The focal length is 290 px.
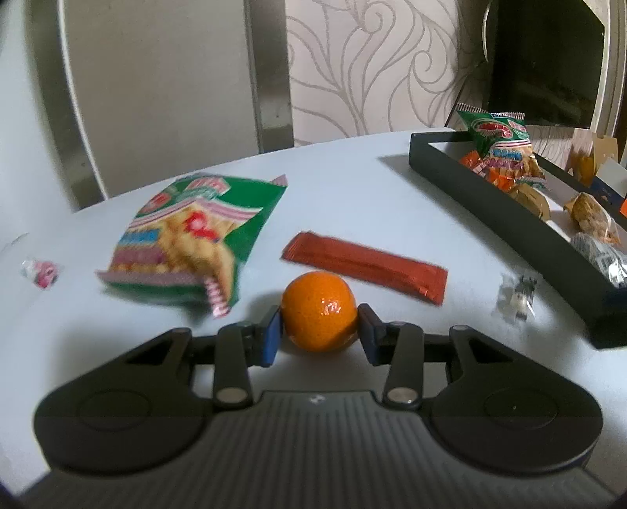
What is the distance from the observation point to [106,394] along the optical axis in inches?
1.99

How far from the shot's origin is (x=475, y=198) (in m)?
0.25

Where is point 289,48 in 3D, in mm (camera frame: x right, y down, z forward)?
(-49, -324, 408)

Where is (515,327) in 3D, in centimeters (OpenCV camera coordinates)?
(13.2, 5.7, 15.7)

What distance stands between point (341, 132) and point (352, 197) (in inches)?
12.24

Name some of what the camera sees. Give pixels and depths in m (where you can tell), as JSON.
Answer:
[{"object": "pink candy", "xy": [41, 270]}, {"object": "silvery candy", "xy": [517, 298], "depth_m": 0.167}, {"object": "small orange", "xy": [319, 309], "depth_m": 0.127}, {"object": "green chips bag", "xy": [188, 243], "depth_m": 0.143}, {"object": "pale table", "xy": [353, 184], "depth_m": 0.305}, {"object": "tray", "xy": [490, 196], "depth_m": 0.229}]

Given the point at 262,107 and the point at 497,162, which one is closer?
the point at 497,162

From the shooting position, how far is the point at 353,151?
379 millimetres

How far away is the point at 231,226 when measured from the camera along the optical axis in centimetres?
18.1

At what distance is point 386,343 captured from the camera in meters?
0.10

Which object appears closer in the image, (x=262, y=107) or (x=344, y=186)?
(x=344, y=186)

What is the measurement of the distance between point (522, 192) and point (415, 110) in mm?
417

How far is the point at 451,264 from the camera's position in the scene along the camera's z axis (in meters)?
0.21

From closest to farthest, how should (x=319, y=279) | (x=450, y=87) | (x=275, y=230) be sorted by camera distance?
(x=319, y=279), (x=275, y=230), (x=450, y=87)

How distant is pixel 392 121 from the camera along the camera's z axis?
1.868 feet

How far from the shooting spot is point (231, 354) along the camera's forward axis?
0.08m

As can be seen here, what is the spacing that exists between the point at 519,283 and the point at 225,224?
0.684ft

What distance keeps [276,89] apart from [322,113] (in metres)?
0.14
